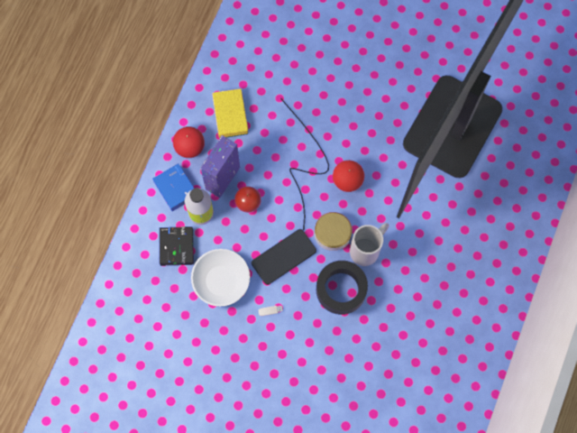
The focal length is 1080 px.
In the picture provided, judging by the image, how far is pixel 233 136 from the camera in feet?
8.305

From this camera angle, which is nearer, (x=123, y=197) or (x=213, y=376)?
(x=213, y=376)

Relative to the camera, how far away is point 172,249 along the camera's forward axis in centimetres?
242.9

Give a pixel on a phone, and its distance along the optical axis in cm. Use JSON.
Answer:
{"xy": [283, 256], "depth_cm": 244.5}

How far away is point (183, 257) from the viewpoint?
242.4 cm

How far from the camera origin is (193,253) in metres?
2.448

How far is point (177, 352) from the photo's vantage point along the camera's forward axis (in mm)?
2393

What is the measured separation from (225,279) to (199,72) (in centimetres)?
51.0

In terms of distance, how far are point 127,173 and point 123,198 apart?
79 mm

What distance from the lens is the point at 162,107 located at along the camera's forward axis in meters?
3.278

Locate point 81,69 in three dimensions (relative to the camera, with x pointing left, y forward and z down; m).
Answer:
(0.635, 3.312, -0.453)

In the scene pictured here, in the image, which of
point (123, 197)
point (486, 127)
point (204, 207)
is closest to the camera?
point (204, 207)

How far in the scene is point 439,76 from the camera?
257.7 centimetres

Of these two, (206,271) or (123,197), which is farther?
(123,197)

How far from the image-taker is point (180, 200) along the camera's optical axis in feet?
8.064

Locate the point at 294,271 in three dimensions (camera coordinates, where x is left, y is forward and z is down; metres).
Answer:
(-0.013, 2.445, 0.124)

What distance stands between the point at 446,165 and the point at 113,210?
3.684 feet

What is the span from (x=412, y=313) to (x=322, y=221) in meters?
0.289

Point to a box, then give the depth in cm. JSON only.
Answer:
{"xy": [176, 245], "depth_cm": 243.2}
